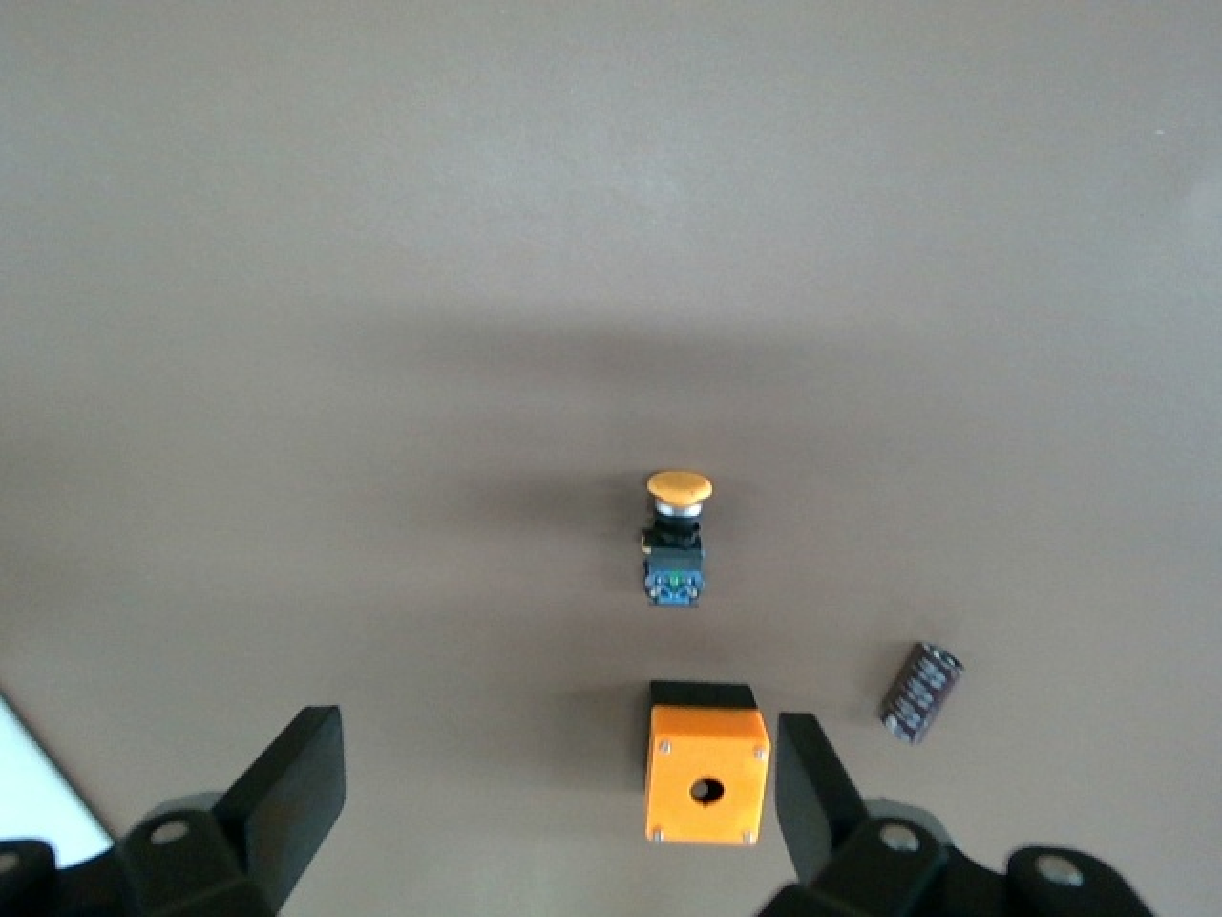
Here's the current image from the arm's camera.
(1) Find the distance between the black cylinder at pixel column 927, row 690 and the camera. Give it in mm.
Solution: Roughly 484 millimeters.
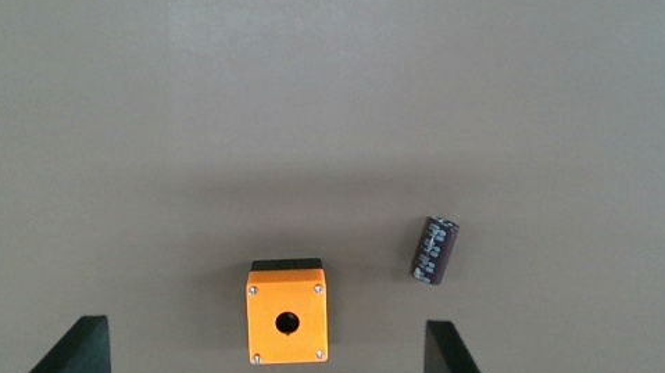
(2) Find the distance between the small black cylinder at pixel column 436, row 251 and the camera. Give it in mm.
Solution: Roughly 520 millimeters.
